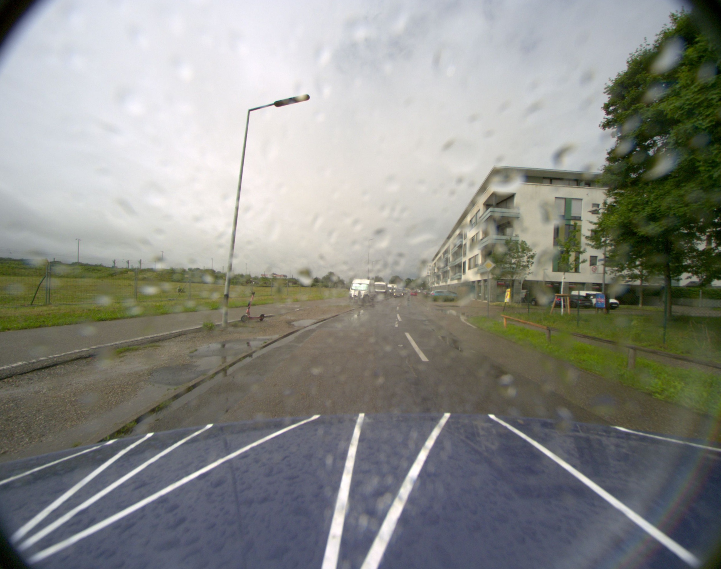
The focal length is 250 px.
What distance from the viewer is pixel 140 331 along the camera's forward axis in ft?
24.3

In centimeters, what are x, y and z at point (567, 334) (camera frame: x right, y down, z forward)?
(790, 182, 973)

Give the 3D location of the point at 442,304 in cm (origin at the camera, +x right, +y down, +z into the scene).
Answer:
(921, 198, 2877)

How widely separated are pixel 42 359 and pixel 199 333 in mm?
3225

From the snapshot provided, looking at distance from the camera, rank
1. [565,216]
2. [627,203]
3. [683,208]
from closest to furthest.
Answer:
[683,208] < [627,203] < [565,216]

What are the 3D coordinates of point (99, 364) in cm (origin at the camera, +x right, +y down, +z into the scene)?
(-494, 145, 476)

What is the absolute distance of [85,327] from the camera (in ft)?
24.2

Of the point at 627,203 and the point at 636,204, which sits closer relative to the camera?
the point at 627,203

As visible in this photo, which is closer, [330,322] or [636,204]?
[330,322]

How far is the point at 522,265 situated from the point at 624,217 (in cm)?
1687

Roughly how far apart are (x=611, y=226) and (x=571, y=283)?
2774 centimetres

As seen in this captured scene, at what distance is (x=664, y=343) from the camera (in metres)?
8.36

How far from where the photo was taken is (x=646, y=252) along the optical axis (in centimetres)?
1487

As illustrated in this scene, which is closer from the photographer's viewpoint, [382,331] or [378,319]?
[382,331]

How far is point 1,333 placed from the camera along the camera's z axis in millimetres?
5886

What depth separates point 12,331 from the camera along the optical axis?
617 centimetres

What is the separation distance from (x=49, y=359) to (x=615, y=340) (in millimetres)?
14575

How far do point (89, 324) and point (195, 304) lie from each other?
309 inches

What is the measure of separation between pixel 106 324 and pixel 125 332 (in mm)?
1558

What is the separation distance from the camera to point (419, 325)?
1080cm

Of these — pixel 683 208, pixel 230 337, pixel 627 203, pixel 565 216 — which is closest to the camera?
pixel 230 337

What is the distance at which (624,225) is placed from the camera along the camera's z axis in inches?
448

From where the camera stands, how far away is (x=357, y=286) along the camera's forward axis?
26.4 meters
